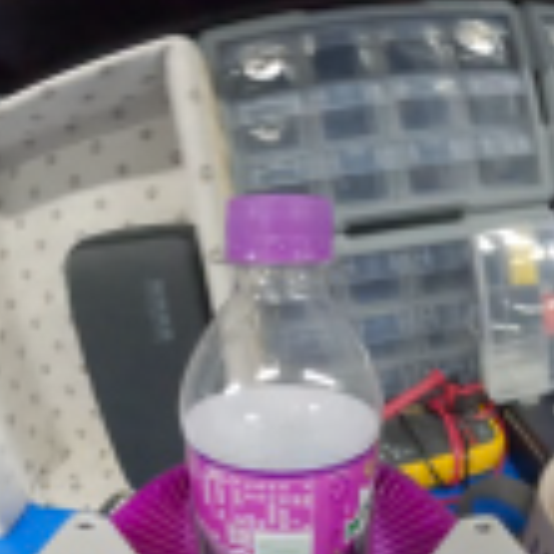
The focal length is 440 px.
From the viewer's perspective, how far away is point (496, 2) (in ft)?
0.918

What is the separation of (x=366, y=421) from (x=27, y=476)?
381 mm

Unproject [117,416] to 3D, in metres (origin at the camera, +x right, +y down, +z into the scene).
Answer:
(-0.119, 0.104, 0.299)

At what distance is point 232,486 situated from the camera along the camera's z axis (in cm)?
9.7

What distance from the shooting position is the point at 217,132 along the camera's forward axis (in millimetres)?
304

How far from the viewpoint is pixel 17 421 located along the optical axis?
1.122 ft

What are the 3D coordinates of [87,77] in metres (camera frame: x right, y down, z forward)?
(-0.125, -0.132, 0.247)

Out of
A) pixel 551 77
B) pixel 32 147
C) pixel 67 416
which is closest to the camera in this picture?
pixel 551 77

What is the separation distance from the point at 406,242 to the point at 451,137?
9.3 cm

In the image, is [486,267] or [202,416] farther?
[486,267]

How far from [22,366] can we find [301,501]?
373 millimetres

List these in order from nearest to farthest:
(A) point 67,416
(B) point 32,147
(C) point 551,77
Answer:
1. (C) point 551,77
2. (B) point 32,147
3. (A) point 67,416

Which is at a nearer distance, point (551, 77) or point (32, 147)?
point (551, 77)

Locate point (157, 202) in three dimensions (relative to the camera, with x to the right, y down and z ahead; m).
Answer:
(-0.095, -0.060, 0.335)

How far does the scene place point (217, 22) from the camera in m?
0.450

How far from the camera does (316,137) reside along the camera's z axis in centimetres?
32.9

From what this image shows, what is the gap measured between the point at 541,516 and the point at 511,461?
0.493 feet

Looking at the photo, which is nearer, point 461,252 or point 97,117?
point 97,117

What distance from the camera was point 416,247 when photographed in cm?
34.0

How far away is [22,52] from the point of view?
0.369 metres

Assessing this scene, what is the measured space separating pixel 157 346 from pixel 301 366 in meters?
0.200

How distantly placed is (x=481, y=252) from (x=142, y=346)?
0.820 feet

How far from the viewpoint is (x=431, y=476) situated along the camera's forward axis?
10.68 inches
